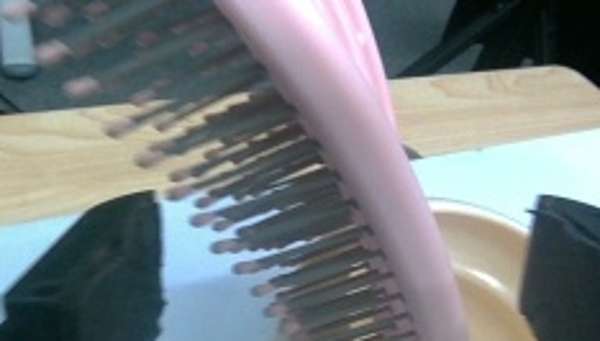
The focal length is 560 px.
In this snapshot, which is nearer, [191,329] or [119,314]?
[119,314]

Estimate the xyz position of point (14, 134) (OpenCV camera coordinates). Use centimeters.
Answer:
(-15.7, -1.9, 30.6)

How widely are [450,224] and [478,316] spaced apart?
0.029m

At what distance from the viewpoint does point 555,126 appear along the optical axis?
0.421 m

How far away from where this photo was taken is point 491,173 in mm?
341

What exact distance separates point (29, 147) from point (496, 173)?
270 mm

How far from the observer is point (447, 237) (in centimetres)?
16.6

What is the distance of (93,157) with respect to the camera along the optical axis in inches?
12.02

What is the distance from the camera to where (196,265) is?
24.8 centimetres

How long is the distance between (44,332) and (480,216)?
134mm

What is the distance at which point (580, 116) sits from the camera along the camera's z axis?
0.437 metres

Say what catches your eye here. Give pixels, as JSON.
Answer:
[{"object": "pink hairbrush", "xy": [314, 124]}]

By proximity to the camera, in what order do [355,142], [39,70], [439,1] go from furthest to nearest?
[439,1] → [39,70] → [355,142]

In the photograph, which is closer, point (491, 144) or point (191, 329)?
point (191, 329)

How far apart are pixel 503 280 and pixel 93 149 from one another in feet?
0.761

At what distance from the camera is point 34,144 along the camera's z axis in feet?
0.997

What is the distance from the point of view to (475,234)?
0.547ft

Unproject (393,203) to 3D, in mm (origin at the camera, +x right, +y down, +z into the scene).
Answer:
(11, 4, 67)
